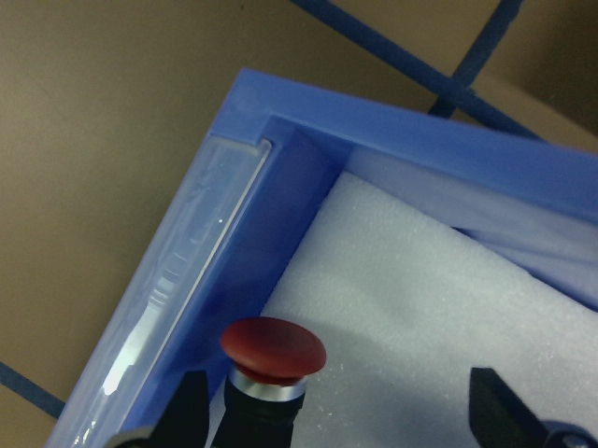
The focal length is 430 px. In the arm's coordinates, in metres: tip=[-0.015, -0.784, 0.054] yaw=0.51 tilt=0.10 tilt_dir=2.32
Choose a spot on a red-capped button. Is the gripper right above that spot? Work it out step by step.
Red-capped button: pixel (273, 350)
Going straight down, the gripper lands at: (332, 360)
Gap right in the picture ≈ -0.021 m
Gap up in the picture ≈ 0.016 m
Picture right, in the arm's axes = (cos(yaw), sin(yaw)) = (cos(0.51), sin(0.51)) = (0.873, 0.488)
Picture up, in the arm's axes = (-sin(yaw), cos(yaw)) = (-0.488, 0.873)
Move = gap right * picture right + gap up * picture up = -0.021 * (0.873, 0.488) + 0.016 * (-0.488, 0.873) = (-0.026, 0.004) m
New position = tip + move = (-0.015, -0.784) + (-0.026, 0.004) = (-0.041, -0.780) m
Distance to move = sqrt((-0.026)^2 + 0.004^2) = 0.026 m
Lined up (within 0.02 m)? 0.026 >= 0.02, so no
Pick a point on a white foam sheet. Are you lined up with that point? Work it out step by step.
White foam sheet: pixel (412, 305)
Going straight down, the gripper lands at: (332, 360)
Gap right in the picture ≈ 0.034 m
Gap up in the picture ≈ 0.022 m
Picture right, in the arm's axes = (cos(yaw), sin(yaw)) = (cos(0.51), sin(0.51)) = (0.873, 0.488)
Picture up, in the arm's axes = (-sin(yaw), cos(yaw)) = (-0.488, 0.873)
Move = gap right * picture right + gap up * picture up = 0.034 * (0.873, 0.488) + 0.022 * (-0.488, 0.873) = (0.019, 0.036) m
New position = tip + move = (-0.015, -0.784) + (0.019, 0.036) = (0.004, -0.748) m
Distance to move = sqrt(0.019^2 + 0.036^2) = 0.041 m
Lined up (within 0.02 m)? 0.041 >= 0.02, so no
